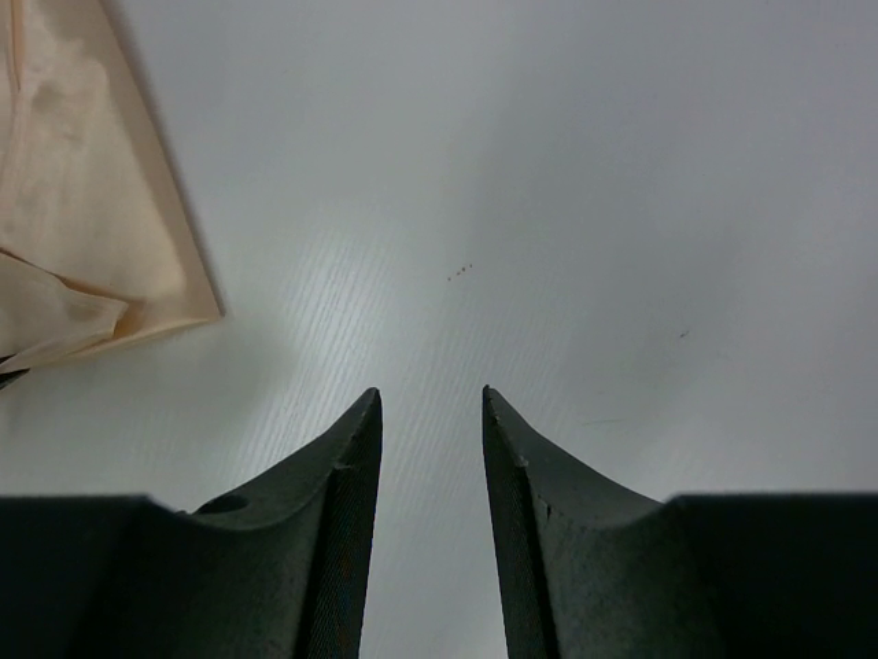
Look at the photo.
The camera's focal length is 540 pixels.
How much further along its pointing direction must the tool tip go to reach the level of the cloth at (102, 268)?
about 143mm

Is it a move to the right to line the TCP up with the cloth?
no

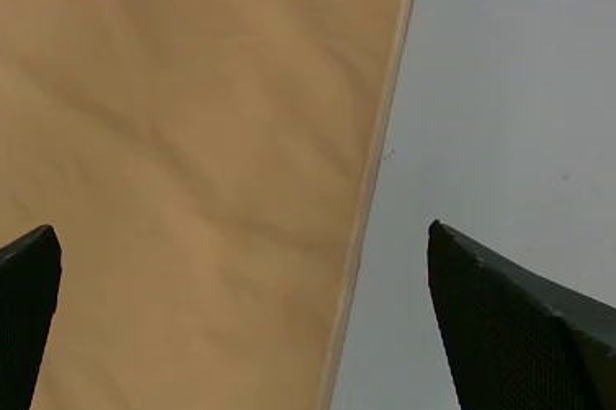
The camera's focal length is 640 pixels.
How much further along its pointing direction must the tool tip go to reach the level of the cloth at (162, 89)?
about 251mm

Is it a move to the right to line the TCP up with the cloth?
no

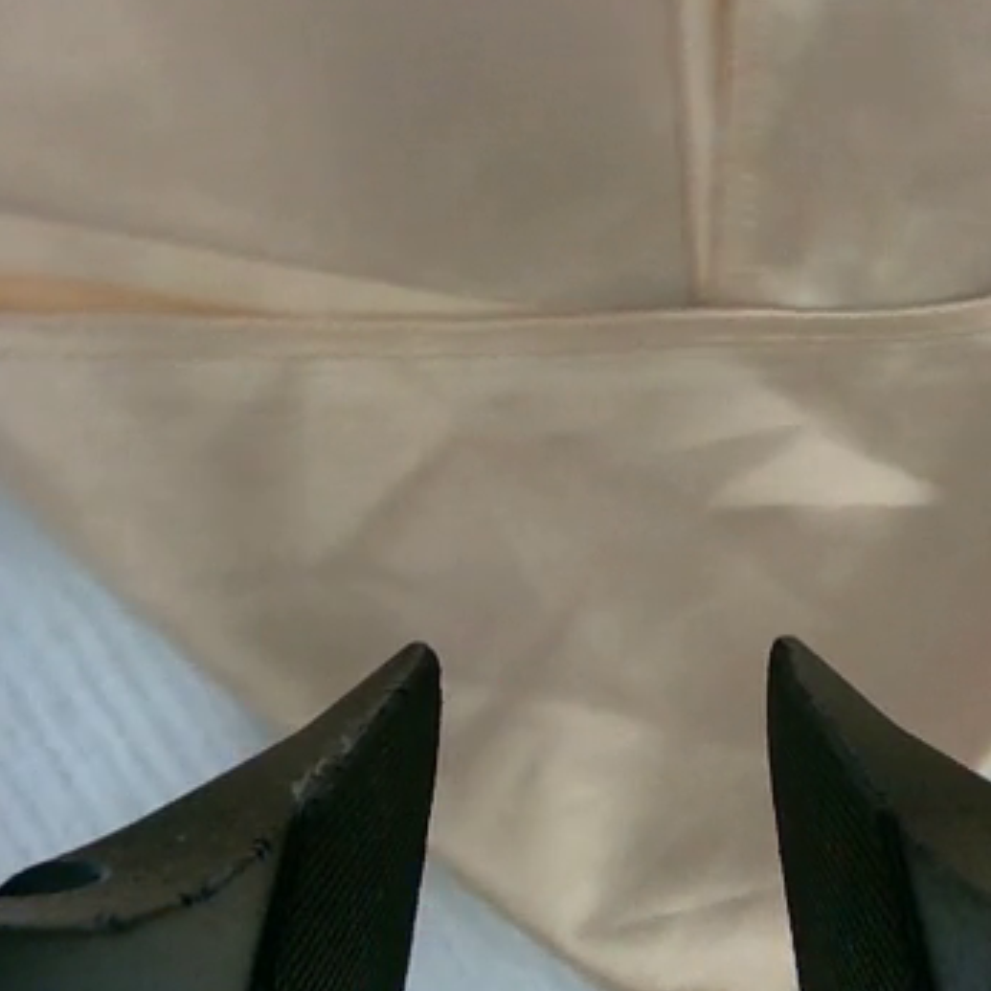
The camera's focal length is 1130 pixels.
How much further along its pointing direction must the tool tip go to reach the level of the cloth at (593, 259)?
about 92mm

